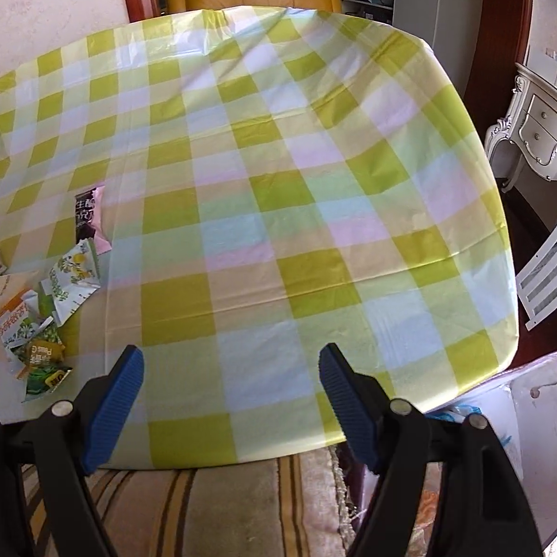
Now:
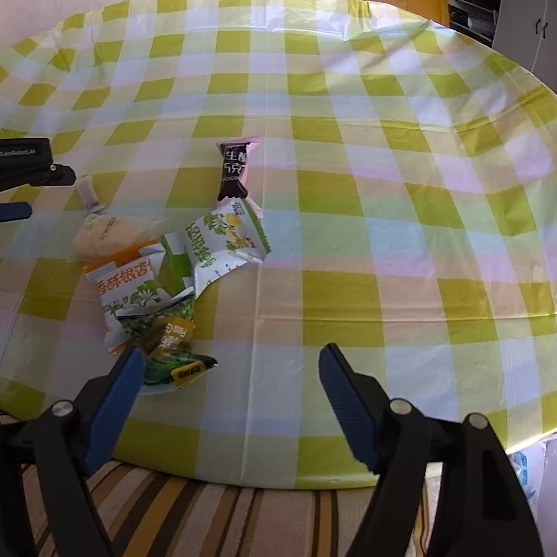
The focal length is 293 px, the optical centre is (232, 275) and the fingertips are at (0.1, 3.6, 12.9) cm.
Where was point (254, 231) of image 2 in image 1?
[93, 263]
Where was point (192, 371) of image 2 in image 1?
[59, 379]
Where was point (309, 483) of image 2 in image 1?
[165, 462]
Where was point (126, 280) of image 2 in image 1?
[13, 321]
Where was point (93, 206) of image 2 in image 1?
out of view
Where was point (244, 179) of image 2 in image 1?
[97, 220]
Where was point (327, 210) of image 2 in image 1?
[166, 226]
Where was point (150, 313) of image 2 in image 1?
[26, 341]
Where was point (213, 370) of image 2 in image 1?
[71, 376]
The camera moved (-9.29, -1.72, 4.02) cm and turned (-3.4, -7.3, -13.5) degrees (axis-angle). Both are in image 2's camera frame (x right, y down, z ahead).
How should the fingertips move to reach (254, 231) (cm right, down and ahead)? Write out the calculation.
Same point in image 1: (93, 263)
Lens distortion: too large to triangulate
Depth ~ 19.1 cm
Right of the camera = (x - centre x) * depth / focal length = (254 - 232) * 19.1 / 293 = 1.4 cm
Down from the camera = (y - centre y) * depth / focal length = (231 - 275) * 19.1 / 293 = -2.9 cm
From the fingertips = (right, down, depth) - fingertips = (1.4, -2.9, 19.1) - (0.1, 3.6, 12.9) = (1.3, -6.5, 6.2) cm
Between the fingers? no
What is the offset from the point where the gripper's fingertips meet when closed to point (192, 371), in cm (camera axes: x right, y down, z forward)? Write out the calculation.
Same point in image 1: (59, 379)
Lens distortion: too large to triangulate
Depth ~ 15.0 cm
Right of the camera ~ -2.1 cm
Down from the camera ~ 5.2 cm
From the fingertips = (right, down, depth) - fingertips = (-2.1, 5.2, 15.0) - (0.1, 3.6, 12.9) = (-2.2, 1.6, 2.1) cm
Between the fingers? no
